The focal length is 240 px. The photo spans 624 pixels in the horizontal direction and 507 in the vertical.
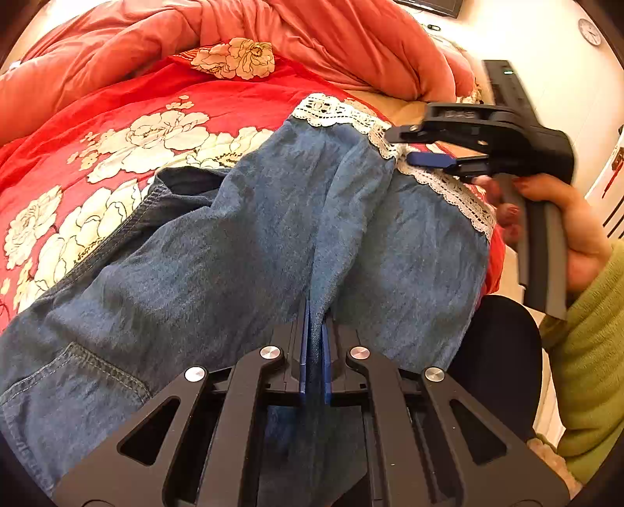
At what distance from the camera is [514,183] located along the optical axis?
0.139 metres

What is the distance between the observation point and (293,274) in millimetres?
131

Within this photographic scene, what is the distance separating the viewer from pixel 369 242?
0.157m

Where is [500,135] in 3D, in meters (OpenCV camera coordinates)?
(0.139, -0.084, 0.121)

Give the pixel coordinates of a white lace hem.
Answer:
[343, 112]

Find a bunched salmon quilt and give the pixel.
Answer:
(312, 35)

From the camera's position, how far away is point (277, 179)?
0.167m

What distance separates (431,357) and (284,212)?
0.417 ft

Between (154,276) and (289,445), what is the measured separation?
10.1 centimetres

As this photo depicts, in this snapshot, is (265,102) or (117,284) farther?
(265,102)

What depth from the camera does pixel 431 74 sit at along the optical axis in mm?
387

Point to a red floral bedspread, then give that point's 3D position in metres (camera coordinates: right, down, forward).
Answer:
(136, 117), at (-0.267, -0.201, 0.252)

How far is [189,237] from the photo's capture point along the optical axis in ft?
0.362

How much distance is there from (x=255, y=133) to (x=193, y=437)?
0.279 m

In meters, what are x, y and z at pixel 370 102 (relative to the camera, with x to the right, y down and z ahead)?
(0.121, -0.304, 0.421)

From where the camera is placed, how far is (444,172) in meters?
0.229

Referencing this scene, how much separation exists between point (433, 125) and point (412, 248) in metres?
0.100

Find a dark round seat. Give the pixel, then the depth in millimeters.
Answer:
(503, 351), 134 millimeters

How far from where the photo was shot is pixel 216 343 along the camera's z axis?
3.84 inches

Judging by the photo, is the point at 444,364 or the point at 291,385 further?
the point at 444,364

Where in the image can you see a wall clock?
[590,31]

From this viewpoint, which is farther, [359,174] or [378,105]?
[378,105]
